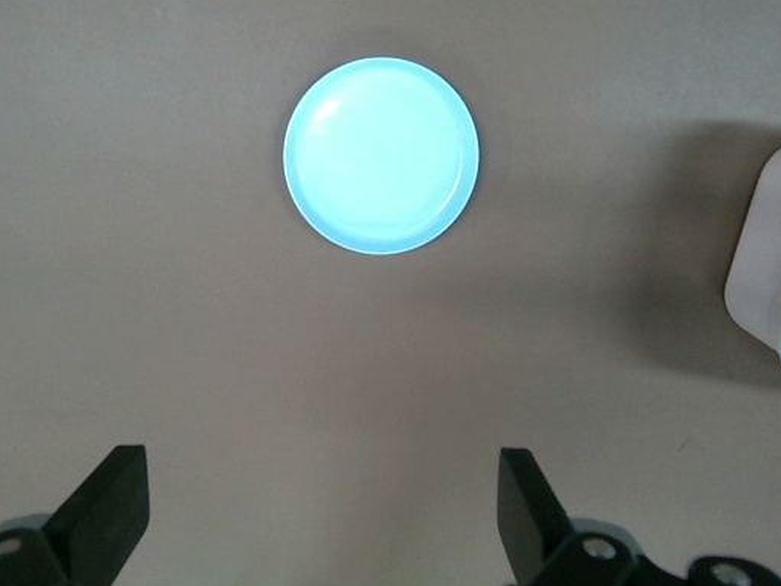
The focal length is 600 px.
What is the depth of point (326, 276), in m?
0.613
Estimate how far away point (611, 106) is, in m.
0.569
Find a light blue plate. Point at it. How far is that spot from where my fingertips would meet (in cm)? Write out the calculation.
Where the fingertips would meet: pixel (322, 481), depth ≈ 16.4 cm
Light blue plate: pixel (380, 145), depth ≈ 57.7 cm
Forward = object depth - fingertip depth = 57.7 - 16.4 = 41.3 cm
Right of the fingertips ≈ 3.0 cm
Down from the fingertips ≈ -16.9 cm
Total distance = sqrt(forward^2 + right^2 + down^2) = sqrt(41.3^2 + 3.0^2 + (-16.9)^2) = 44.7 cm
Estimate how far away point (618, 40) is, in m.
0.556
